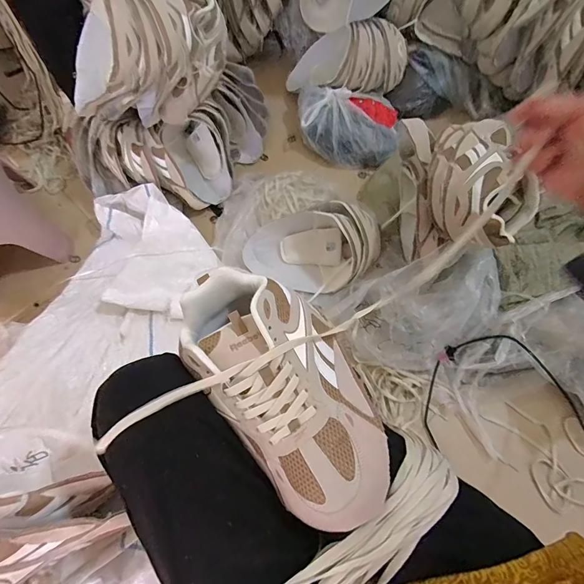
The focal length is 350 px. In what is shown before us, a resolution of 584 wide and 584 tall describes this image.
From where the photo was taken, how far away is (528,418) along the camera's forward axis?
68.0cm

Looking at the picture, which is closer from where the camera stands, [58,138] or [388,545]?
[388,545]

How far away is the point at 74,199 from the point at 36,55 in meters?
0.328

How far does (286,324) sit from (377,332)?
42.6 centimetres

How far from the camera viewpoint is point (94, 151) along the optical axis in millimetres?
810

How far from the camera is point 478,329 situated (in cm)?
66.7

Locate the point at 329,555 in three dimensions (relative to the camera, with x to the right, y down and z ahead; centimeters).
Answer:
(3.2, 22.5, 29.6)

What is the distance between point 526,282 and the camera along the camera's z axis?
25.89 inches

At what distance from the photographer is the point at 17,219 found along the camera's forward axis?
2.486 ft

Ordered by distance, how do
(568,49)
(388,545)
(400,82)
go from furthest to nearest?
(400,82), (568,49), (388,545)

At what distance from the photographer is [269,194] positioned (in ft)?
2.617

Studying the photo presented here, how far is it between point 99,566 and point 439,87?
4.008 ft

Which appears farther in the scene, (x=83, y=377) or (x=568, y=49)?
(x=568, y=49)

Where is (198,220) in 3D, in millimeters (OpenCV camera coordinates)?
(-231, -176, 854)

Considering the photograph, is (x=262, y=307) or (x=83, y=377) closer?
(x=262, y=307)

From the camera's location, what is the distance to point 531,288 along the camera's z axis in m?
0.650

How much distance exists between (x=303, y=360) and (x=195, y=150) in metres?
0.731

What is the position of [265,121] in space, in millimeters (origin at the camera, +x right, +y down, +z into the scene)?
(-69, -441, 896)

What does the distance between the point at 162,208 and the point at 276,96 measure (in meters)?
0.507

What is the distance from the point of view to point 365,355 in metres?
0.707

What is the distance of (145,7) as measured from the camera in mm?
572

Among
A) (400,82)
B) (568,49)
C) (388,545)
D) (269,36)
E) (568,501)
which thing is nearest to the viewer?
(388,545)

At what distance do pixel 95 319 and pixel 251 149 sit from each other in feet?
1.831
